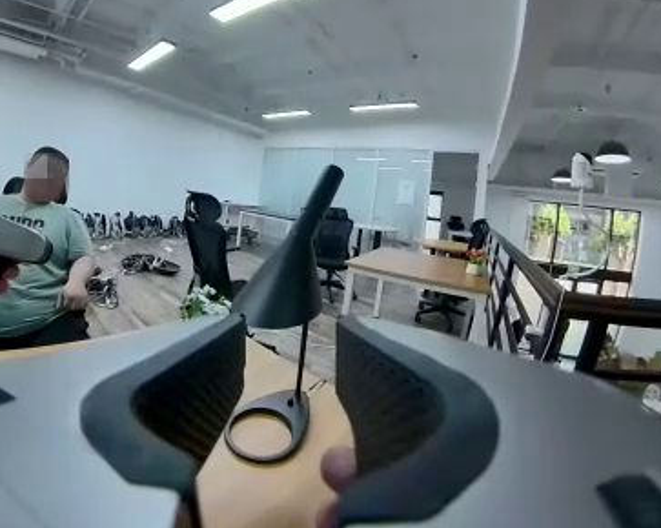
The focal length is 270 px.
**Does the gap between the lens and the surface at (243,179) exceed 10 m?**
No.

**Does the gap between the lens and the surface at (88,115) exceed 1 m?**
Yes.

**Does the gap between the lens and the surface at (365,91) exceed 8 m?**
No.

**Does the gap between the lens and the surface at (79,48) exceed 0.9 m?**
Yes.

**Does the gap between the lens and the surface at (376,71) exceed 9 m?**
No.

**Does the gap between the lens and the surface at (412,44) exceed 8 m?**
No.

